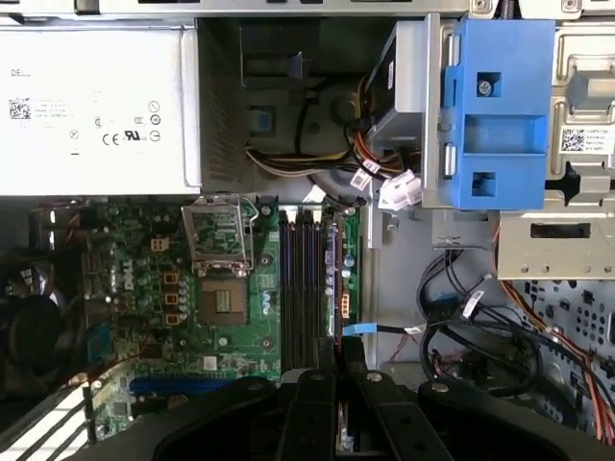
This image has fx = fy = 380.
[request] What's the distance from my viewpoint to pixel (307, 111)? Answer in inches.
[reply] That's 12.8 in.
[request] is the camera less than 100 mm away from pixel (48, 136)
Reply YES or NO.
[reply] NO
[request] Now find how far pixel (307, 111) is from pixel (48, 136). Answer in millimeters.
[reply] roughly 199 mm
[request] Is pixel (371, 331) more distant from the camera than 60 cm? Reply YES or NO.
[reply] NO
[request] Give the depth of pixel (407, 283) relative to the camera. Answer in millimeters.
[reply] Maybe 348 mm.
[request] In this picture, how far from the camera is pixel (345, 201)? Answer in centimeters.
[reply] Somewhere near 33.3 cm.
